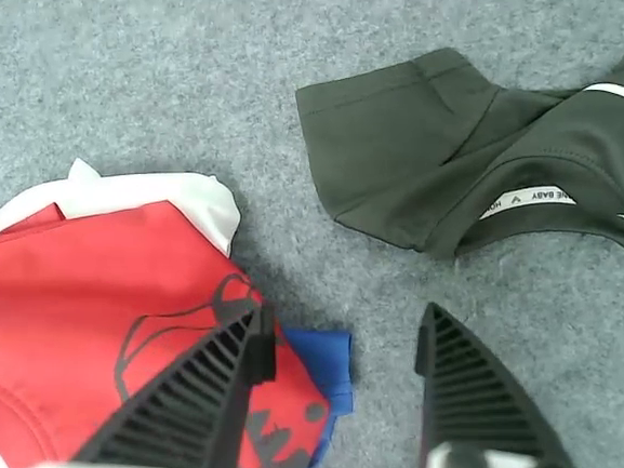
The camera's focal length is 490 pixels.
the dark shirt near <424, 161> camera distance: 12.3 inches.
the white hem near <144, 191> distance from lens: 11.0 inches.
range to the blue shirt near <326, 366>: 10.9 inches.
